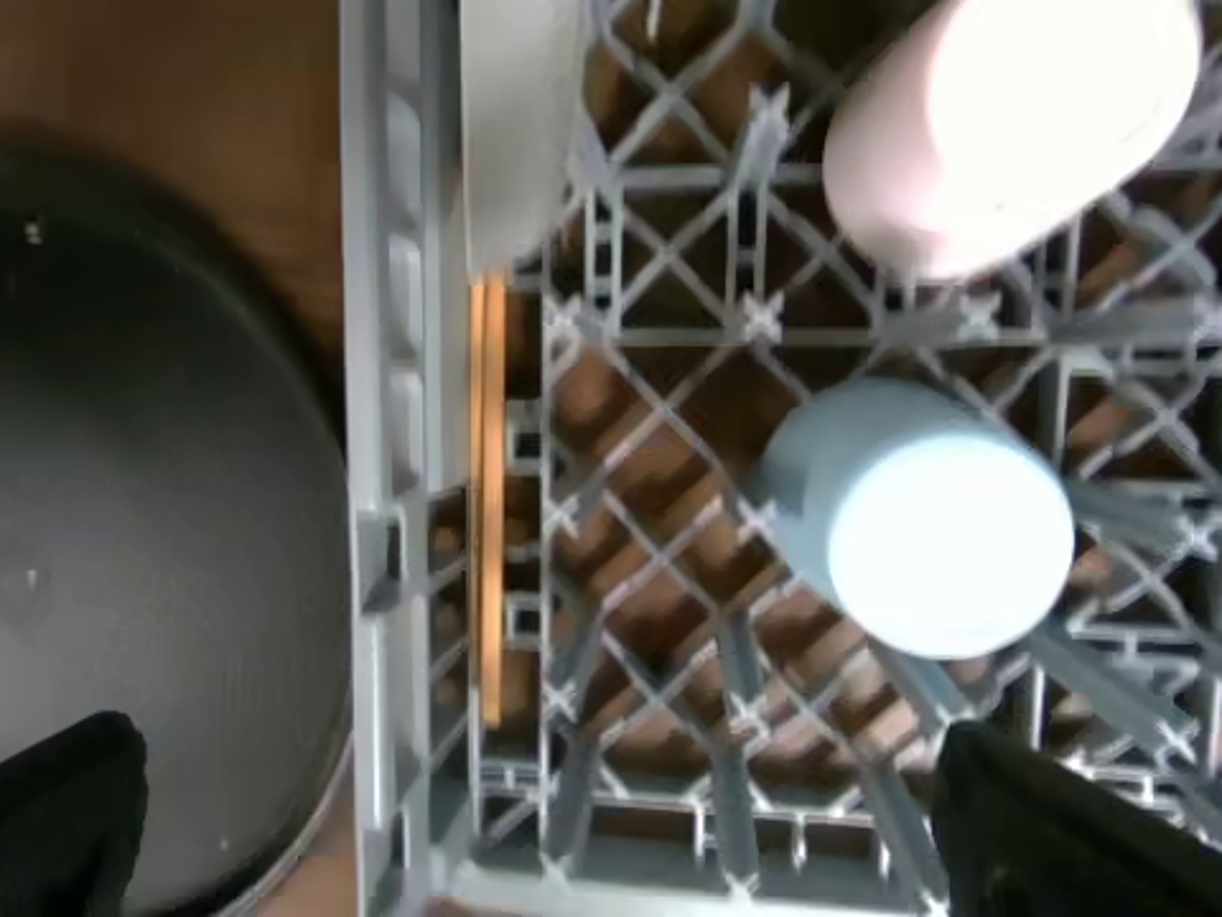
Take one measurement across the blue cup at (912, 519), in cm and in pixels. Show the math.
Real size ≈ 5.9 cm
Opposite edges: (841, 608), (992, 422)
Size in the image = √((992 − 841)² + (608 − 422)²) = 240 px
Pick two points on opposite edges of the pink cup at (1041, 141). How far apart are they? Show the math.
Real size ≈ 9.4 cm
Opposite edges: (826, 141), (1167, 141)
Size in the image = 1167 − 826 = 341 px
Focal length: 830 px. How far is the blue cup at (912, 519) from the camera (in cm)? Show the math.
Distance from the camera = focal length × real size / size in the image = 830 × 5.9 / 240 = 20.4 cm
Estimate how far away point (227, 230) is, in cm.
34.0
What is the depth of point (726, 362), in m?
0.305
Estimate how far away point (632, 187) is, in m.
0.296
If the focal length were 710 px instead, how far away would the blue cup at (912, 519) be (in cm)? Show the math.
Distance from the camera = focal length × real size / size in the image = 710 × 5.9 / 240 = 17.5 cm
